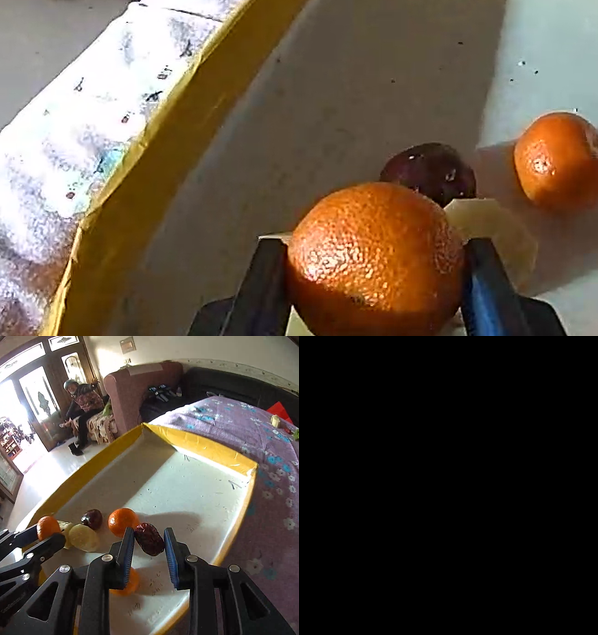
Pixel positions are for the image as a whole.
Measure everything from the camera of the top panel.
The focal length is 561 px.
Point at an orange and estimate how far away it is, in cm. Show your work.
Location: (374, 271)
Edges: (290, 277), (463, 262)
Size in the image = √((463 − 290)² + (277 − 262)²) = 174 px
Actual size ≈ 3.4 cm
Distance from the camera = focal length × actual size ÷ size in the image = 561 × 3.4 ÷ 174 = 11.0 cm
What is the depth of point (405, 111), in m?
0.210
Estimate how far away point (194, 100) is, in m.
0.161
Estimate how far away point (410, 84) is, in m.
0.220
